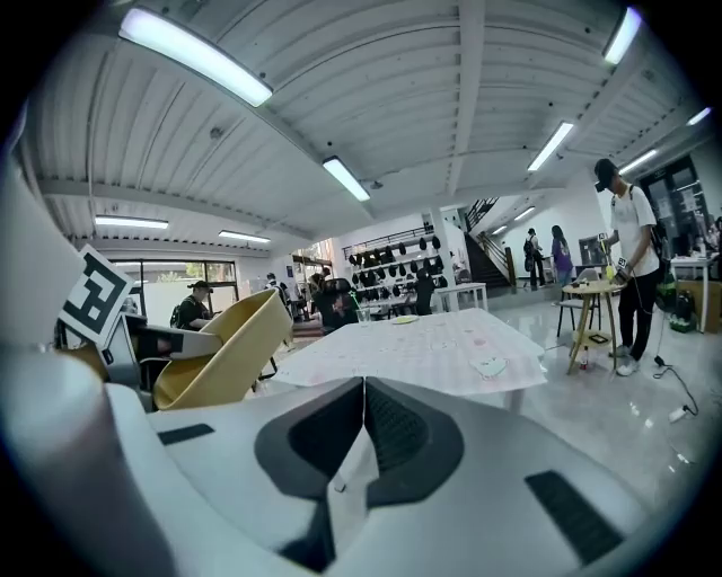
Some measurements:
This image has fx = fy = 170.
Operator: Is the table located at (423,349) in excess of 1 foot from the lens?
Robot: Yes.
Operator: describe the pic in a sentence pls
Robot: A fisheye gripper view of a bright indoor workspace, with a table covered in a pale patterned cloth ahead, a yellow chair on the left and several people around the room.
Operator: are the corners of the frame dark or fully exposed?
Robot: Dark, from fisheye vignetting
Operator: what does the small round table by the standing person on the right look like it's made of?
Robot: It looks like it's made of light wood.
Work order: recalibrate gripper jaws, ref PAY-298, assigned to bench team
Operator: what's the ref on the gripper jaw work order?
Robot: PAY-298
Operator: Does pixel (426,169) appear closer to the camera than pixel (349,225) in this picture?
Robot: Yes.
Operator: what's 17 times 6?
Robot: 102
